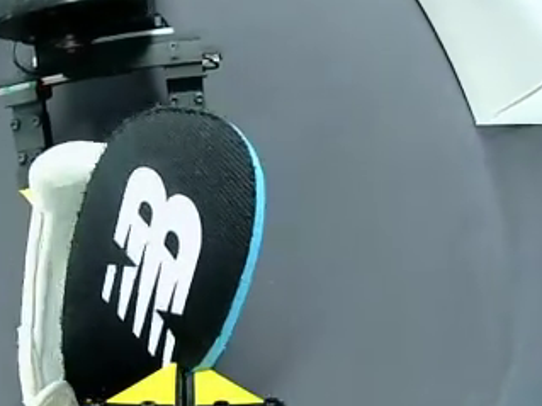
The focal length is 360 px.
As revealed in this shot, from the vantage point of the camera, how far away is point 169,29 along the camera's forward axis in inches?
6.43

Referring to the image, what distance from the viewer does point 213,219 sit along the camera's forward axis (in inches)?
4.03

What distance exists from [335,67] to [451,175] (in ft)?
0.437

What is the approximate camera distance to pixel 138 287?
0.340 ft

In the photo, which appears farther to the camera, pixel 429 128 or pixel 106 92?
pixel 429 128

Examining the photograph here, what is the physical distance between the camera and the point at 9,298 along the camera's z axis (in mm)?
196

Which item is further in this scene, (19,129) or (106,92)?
(106,92)

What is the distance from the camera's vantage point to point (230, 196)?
0.103 m

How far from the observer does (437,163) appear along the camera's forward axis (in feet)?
0.929

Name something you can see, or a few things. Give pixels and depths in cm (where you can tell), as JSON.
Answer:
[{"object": "shoe", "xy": [43, 327]}, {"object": "insole", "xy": [163, 248], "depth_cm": 10.4}]

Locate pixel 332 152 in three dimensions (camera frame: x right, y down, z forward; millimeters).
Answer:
(47, -38, 264)

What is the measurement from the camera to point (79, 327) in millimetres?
102

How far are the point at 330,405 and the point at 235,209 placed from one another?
196 mm

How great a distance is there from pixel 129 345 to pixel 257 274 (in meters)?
0.137

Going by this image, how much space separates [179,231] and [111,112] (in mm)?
179

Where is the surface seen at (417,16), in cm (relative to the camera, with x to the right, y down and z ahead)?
(16.6, -19.7, 32.2)

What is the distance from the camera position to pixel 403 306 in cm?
25.1

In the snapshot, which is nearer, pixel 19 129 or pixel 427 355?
pixel 19 129
